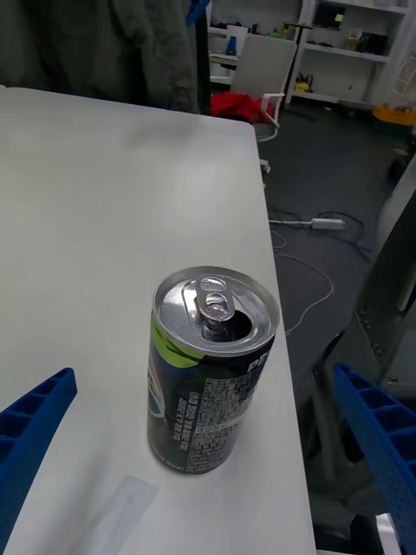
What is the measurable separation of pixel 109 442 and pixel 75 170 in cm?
39.8

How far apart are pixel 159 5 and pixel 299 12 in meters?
4.344

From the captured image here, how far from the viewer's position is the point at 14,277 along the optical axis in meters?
0.286

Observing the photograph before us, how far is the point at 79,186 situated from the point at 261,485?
15.66 inches

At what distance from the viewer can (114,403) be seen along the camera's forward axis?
208 millimetres

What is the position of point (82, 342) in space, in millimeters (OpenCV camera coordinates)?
(-88, 45, 242)

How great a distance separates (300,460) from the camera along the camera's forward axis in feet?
0.637

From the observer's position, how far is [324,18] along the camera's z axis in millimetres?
4069

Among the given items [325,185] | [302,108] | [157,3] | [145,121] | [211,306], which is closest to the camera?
[211,306]

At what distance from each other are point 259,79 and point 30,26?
1.910 meters

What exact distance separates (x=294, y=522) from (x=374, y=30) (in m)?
5.417

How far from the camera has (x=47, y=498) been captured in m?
0.164

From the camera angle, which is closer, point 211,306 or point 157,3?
point 211,306

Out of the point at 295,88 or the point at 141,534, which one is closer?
the point at 141,534

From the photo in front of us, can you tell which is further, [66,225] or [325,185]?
[325,185]

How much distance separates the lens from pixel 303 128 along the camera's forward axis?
415.6 centimetres

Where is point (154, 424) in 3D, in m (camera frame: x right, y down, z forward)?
(-0.026, 0.072, 0.169)

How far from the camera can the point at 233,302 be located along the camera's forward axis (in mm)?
143

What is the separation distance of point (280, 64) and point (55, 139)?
221.9cm

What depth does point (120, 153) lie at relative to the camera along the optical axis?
0.552 m

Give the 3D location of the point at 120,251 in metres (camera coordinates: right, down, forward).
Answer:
(-0.085, -0.028, 0.337)

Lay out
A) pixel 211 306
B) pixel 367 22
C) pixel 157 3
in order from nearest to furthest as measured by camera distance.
pixel 211 306 → pixel 157 3 → pixel 367 22

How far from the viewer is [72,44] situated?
0.817 m
